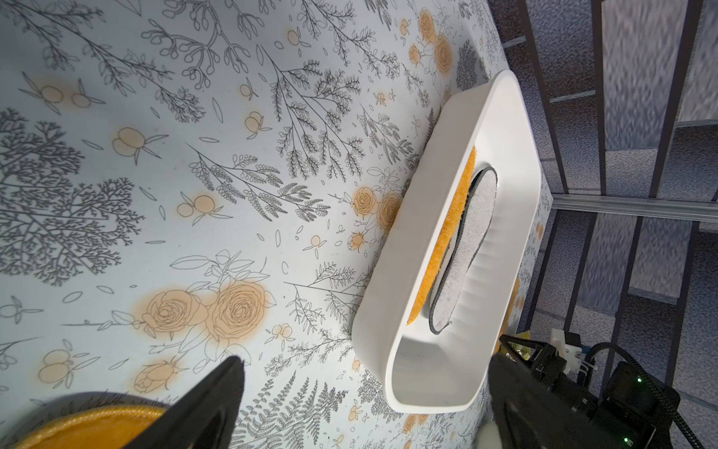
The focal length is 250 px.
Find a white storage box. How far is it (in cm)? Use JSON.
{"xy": [430, 370], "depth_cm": 34.9}
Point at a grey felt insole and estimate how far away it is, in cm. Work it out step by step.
Location: (477, 214)
Edges: (437, 334), (491, 169)
Apparent size = √((491 − 437)² + (334 − 169)²) = 174 px
Real size ≈ 25.1 cm
Depth = focal length × real size ÷ apparent size = 250 × 25.1 ÷ 174 = 36.1 cm
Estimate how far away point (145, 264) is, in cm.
14.8
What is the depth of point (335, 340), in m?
0.256
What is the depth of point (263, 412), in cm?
21.4
